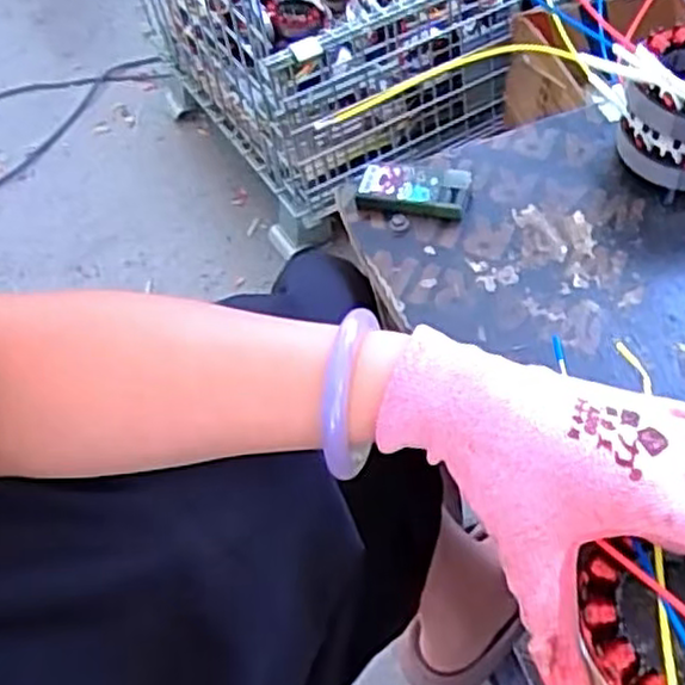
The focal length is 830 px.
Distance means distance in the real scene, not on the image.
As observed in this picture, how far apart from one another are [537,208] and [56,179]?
3.848 feet

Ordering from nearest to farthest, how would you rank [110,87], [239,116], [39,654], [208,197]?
[39,654], [239,116], [208,197], [110,87]

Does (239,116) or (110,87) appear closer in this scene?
(239,116)

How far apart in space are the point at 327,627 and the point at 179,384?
16.7 cm

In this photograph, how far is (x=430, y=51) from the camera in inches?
43.61

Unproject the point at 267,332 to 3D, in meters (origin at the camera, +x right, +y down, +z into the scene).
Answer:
(-0.030, -0.005, 0.352)

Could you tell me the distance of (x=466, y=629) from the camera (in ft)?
2.256

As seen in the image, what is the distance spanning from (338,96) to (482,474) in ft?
2.754

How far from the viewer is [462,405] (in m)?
0.313

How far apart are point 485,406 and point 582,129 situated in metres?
0.288

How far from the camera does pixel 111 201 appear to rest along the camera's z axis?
1.452 meters

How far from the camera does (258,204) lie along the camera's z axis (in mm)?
1360

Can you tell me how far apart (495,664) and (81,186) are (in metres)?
1.081

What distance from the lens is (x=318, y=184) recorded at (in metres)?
1.162

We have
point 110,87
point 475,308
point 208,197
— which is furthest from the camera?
point 110,87

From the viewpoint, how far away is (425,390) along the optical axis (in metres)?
0.316

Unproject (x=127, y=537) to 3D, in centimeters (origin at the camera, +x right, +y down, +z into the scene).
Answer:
(-9.1, 8.3, 38.4)

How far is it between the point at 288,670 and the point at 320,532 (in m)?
0.075

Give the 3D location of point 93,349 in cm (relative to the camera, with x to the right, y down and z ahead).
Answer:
(-9.8, 0.1, 35.1)

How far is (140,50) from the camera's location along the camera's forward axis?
1.636 metres

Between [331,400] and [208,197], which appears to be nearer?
[331,400]

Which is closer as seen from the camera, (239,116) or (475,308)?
(475,308)

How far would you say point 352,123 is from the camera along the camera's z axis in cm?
108.3
